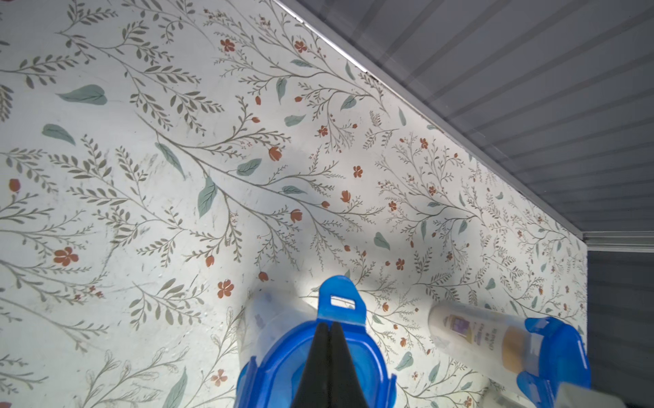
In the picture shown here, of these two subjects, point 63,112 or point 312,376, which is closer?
point 312,376

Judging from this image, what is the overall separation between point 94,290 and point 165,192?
0.308 ft

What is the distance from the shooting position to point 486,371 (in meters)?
0.272

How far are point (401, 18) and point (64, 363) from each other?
0.490 metres

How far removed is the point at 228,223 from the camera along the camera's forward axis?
0.802 feet

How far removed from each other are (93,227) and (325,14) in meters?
0.377

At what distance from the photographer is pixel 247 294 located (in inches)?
9.62

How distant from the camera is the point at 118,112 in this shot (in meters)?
0.215

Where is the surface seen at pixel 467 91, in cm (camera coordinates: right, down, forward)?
(23.1, -17.1, 37.2)

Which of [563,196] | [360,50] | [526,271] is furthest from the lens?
[563,196]

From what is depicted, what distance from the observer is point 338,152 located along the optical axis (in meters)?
0.312

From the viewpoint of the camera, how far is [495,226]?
443 millimetres

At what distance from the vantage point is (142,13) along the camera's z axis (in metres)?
0.232

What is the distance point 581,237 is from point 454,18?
715 mm

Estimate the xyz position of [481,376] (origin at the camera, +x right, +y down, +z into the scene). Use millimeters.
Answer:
(262, 271, 383)

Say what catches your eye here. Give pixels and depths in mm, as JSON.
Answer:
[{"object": "toiletry kits", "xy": [476, 336], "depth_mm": 282}]

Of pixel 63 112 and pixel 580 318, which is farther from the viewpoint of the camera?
pixel 580 318

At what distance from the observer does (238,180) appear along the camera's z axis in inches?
9.97
